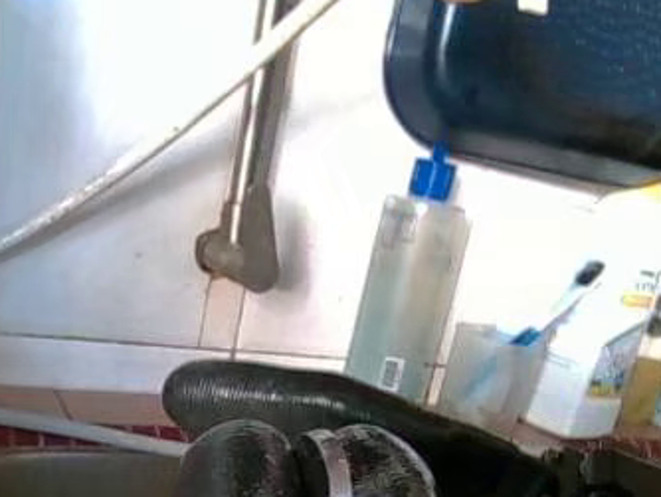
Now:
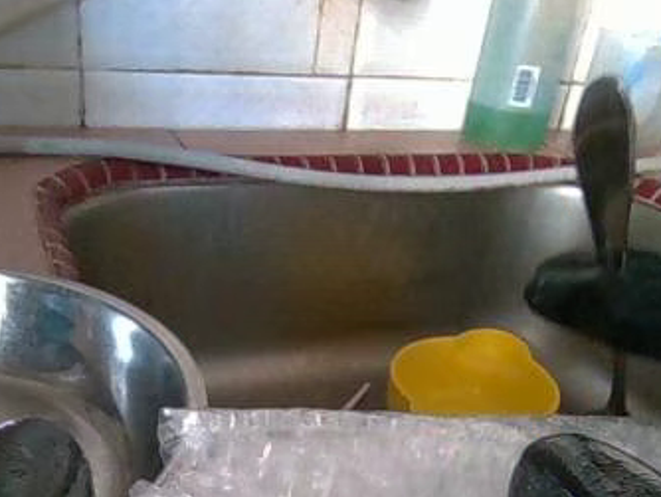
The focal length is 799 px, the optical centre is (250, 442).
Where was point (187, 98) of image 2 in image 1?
[74, 361]
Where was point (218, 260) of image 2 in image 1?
out of view
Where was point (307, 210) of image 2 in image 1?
hidden
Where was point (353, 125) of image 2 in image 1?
hidden
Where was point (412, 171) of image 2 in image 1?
hidden
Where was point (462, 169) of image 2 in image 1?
hidden
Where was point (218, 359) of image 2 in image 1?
out of view
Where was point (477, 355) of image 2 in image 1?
out of view
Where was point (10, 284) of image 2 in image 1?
out of view
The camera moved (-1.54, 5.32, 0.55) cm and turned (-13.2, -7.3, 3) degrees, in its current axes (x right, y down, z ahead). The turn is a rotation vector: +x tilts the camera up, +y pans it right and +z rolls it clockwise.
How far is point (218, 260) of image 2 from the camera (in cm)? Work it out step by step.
In image 1: out of view, so can't triangulate
Depth ≈ 50.2 cm
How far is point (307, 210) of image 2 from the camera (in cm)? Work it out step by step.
In image 1: hidden, so can't triangulate
Depth ≈ 50.6 cm
